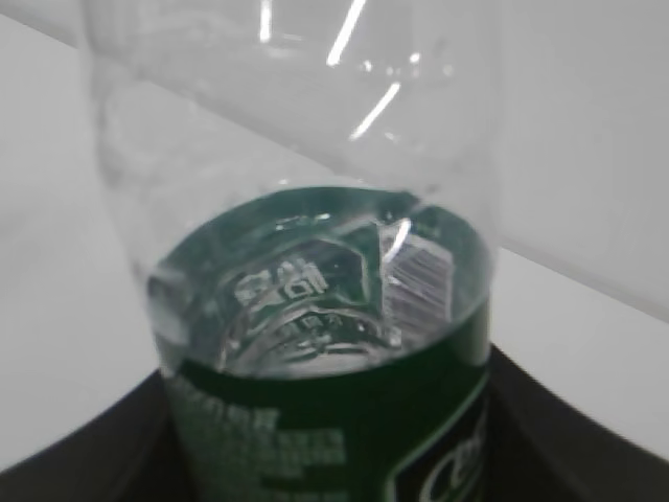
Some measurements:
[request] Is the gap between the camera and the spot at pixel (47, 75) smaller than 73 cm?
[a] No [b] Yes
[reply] b
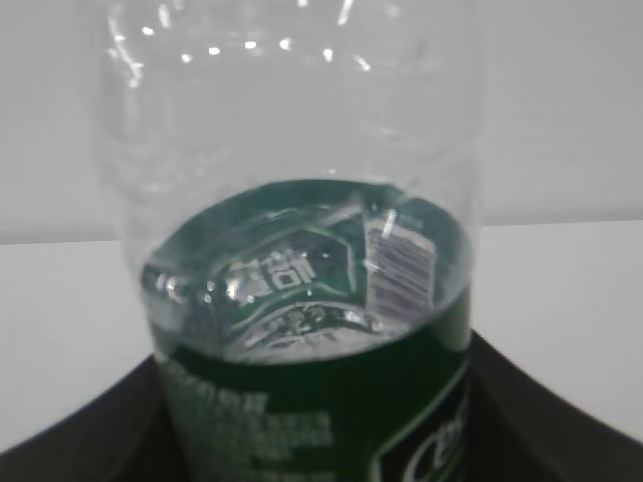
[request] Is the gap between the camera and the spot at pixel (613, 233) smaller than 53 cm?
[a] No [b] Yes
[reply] b
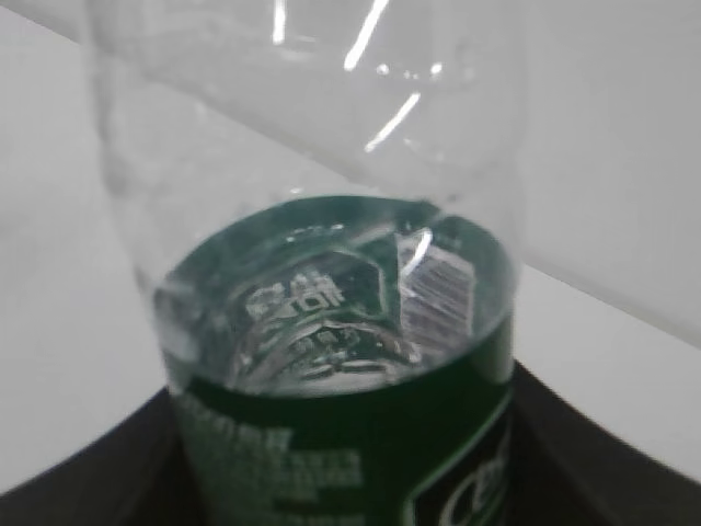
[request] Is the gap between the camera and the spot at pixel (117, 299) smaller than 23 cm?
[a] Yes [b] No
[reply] b
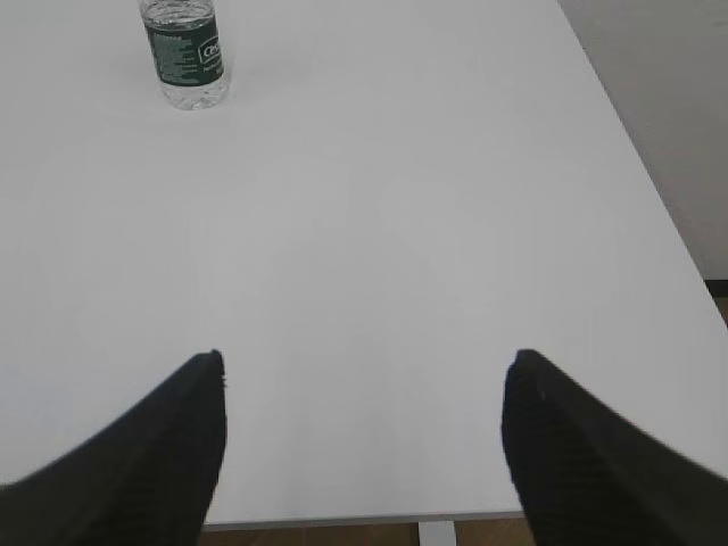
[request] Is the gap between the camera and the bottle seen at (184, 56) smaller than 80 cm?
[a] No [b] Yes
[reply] b
